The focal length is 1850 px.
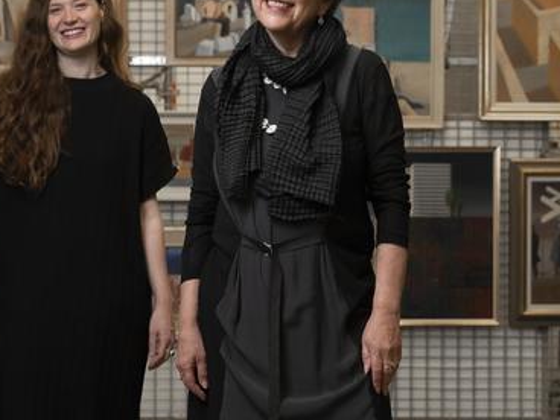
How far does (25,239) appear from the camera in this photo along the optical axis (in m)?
4.87

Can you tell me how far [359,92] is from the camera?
3605mm

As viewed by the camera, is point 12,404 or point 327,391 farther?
point 12,404

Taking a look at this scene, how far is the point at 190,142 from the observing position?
9.69 meters

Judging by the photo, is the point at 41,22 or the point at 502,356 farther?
the point at 502,356

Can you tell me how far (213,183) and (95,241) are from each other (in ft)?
4.11

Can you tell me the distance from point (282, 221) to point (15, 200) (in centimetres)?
150

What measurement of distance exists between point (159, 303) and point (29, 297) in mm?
343

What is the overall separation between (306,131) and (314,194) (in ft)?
0.40

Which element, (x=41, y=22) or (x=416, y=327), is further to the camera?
(x=416, y=327)

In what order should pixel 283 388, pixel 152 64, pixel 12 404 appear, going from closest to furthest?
pixel 283 388, pixel 12 404, pixel 152 64

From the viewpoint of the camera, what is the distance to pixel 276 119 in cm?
359

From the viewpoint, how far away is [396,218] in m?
3.62

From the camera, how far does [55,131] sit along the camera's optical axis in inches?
191

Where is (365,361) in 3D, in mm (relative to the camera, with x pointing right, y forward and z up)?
(164, 3533, -289)

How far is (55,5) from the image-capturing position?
194 inches

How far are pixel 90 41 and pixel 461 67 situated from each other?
5330 mm

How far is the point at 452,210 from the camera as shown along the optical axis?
9.85 metres

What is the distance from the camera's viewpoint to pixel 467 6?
32.9ft

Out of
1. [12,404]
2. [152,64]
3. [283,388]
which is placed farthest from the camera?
[152,64]

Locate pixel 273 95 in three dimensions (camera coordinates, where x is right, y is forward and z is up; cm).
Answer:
(-1, 362, 22)

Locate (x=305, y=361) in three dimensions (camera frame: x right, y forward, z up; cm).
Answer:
(5, 352, -29)

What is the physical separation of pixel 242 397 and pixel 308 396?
0.41ft
